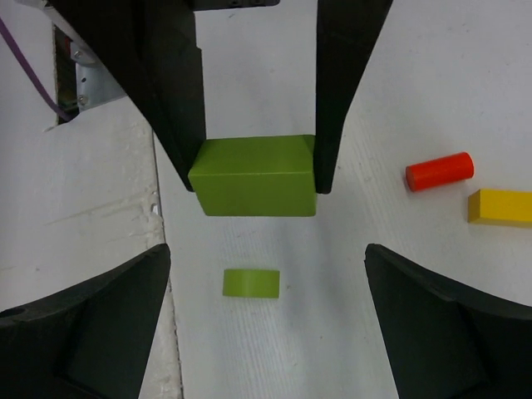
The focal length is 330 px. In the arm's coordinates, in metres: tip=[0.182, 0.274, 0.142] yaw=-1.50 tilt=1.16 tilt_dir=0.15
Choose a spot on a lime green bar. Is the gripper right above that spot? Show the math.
Lime green bar: pixel (244, 283)
Spot straight below the gripper: (301, 270)
Error right in the image ≈ -0.050 m
Error up in the image ≈ -0.012 m
Image right, in the arm's axes = (cos(yaw), sin(yaw)) = (cos(-1.50), sin(-1.50)) = (0.071, -0.997)
Image up, in the arm's axes = (-sin(yaw), cos(yaw)) = (0.997, 0.071)
Move = error right × image right + error up × image up = -0.050 × (0.071, -0.997) + (-0.012) × (0.997, 0.071) = (-0.016, 0.049) m
Goal = tip + move = (0.182, 0.274) + (-0.016, 0.049) = (0.166, 0.323) m
Distance to move = √((-0.016)² + 0.049²) = 0.052 m
Lined up (within 0.02 m)? 0.052 ≥ 0.02, so no
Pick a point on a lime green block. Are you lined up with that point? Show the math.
Lime green block: pixel (250, 176)
Spot straight below the gripper: (301, 270)
Error right in the image ≈ -0.004 m
Error up in the image ≈ 0.024 m
Image right, in the arm's axes = (cos(yaw), sin(yaw)) = (cos(-1.50), sin(-1.50)) = (0.071, -0.997)
Image up, in the arm's axes = (-sin(yaw), cos(yaw)) = (0.997, 0.071)
Move = error right × image right + error up × image up = -0.004 × (0.071, -0.997) + 0.024 × (0.997, 0.071) = (0.024, 0.006) m
Goal = tip + move = (0.182, 0.274) + (0.024, 0.006) = (0.206, 0.280) m
Distance to move = √(0.024² + 0.006²) = 0.025 m
Lined up (within 0.02 m)? 0.025 ≥ 0.02, so no
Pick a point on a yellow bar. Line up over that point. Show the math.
Yellow bar: pixel (492, 207)
Spot straight below the gripper: (301, 270)
Error right in the image ≈ 0.159 m
Error up in the image ≈ 0.045 m
Image right, in the arm's axes = (cos(yaw), sin(yaw)) = (cos(-1.50), sin(-1.50)) = (0.071, -0.997)
Image up, in the arm's axes = (-sin(yaw), cos(yaw)) = (0.997, 0.071)
Move = error right × image right + error up × image up = 0.159 × (0.071, -0.997) + 0.045 × (0.997, 0.071) = (0.056, -0.155) m
Goal = tip + move = (0.182, 0.274) + (0.056, -0.155) = (0.238, 0.119) m
Distance to move = √(0.056² + (-0.155)²) = 0.165 m
Lined up before the move (within 0.02 m)? 0.165 ≥ 0.02, so no
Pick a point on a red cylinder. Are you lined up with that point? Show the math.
Red cylinder: pixel (453, 168)
Spot straight below the gripper: (301, 270)
Error right in the image ≈ 0.134 m
Error up in the image ≈ 0.082 m
Image right, in the arm's axes = (cos(yaw), sin(yaw)) = (cos(-1.50), sin(-1.50)) = (0.071, -0.997)
Image up, in the arm's axes = (-sin(yaw), cos(yaw)) = (0.997, 0.071)
Move = error right × image right + error up × image up = 0.134 × (0.071, -0.997) + 0.082 × (0.997, 0.071) = (0.091, -0.128) m
Goal = tip + move = (0.182, 0.274) + (0.091, -0.128) = (0.273, 0.146) m
Distance to move = √(0.091² + (-0.128)²) = 0.157 m
Lined up (within 0.02 m)? 0.157 ≥ 0.02, so no
